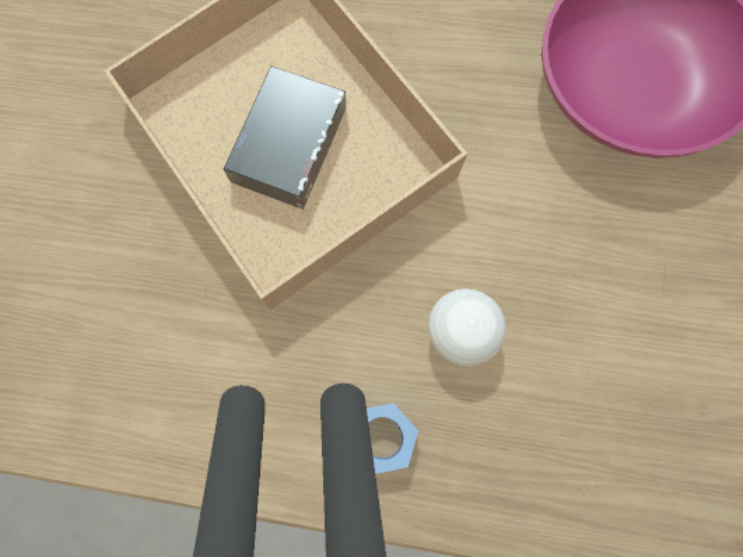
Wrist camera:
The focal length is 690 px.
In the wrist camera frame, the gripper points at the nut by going down.
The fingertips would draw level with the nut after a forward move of 0.169 meters.
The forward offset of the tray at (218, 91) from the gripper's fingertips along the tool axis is 0.314 meters.
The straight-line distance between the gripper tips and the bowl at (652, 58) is 0.371 meters.
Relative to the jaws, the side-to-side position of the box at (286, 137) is 0.007 meters to the left.
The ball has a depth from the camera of 0.342 meters.
